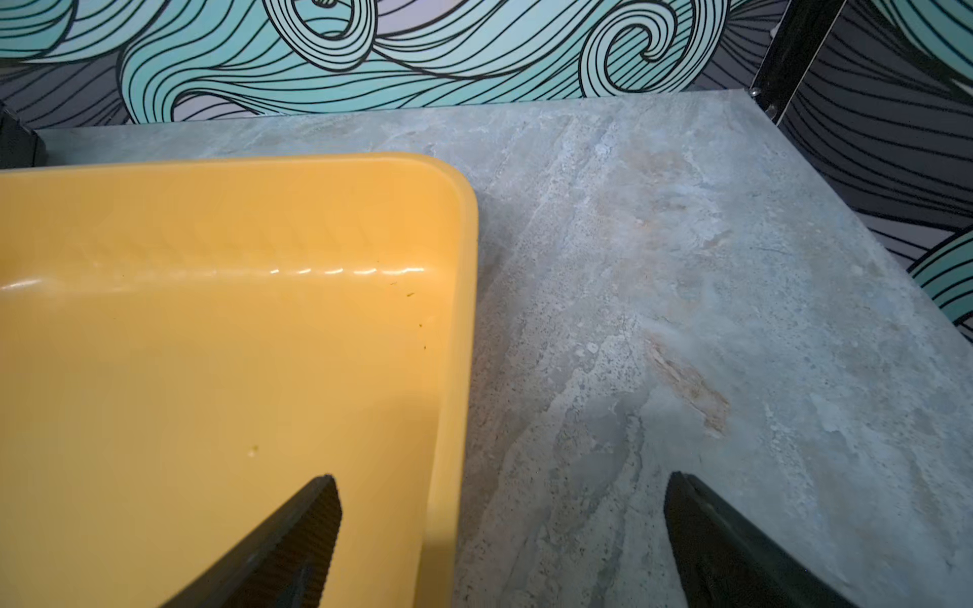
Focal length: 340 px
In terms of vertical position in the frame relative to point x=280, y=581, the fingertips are further up.
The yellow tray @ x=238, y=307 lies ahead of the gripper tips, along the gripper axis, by 0.112 meters.
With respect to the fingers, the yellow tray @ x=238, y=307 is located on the left.
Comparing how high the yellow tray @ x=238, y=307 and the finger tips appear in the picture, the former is higher.
